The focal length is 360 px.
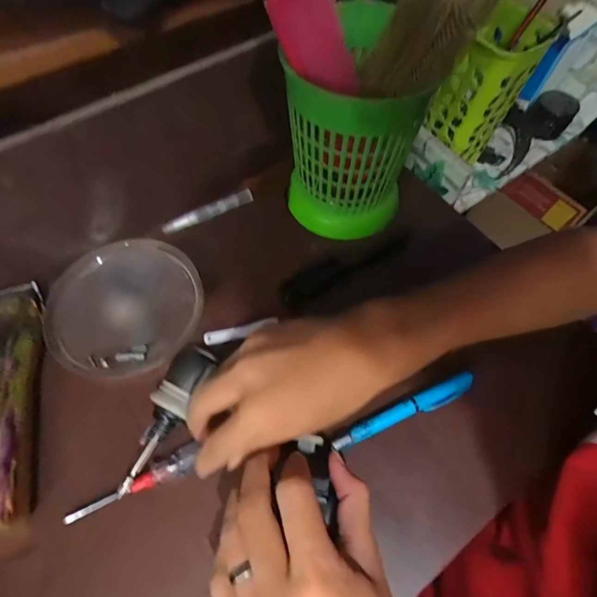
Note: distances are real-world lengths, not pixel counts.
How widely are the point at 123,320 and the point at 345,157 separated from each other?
0.775ft

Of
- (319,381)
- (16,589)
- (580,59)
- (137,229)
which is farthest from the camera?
(580,59)

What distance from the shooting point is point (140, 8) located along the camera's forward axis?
214mm

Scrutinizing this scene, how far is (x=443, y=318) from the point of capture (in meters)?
0.224

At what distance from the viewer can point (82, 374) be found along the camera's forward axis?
0.293m

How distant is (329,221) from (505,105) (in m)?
0.204

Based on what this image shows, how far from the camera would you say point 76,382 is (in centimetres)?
29.1

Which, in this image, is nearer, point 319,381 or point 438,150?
point 319,381

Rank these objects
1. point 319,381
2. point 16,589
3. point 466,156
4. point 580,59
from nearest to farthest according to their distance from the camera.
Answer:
1. point 319,381
2. point 16,589
3. point 466,156
4. point 580,59

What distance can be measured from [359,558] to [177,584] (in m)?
0.135

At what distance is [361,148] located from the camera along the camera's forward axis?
26.7 cm

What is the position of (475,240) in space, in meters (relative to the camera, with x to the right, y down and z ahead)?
(0.169, -0.055, 0.341)

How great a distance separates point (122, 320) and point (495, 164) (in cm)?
47.0

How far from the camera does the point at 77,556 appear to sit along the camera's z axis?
24.9cm

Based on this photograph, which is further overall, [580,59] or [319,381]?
[580,59]

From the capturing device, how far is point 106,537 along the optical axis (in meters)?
0.255

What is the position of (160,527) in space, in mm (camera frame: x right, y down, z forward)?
(-100, 165, 259)

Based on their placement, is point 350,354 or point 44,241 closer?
point 350,354

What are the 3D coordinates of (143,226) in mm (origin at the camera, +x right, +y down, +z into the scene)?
(-154, -72, 357)

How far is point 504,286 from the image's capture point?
24.6cm

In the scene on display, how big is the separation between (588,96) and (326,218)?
420 millimetres

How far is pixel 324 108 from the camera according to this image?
0.803 ft

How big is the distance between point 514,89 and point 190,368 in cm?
39.6
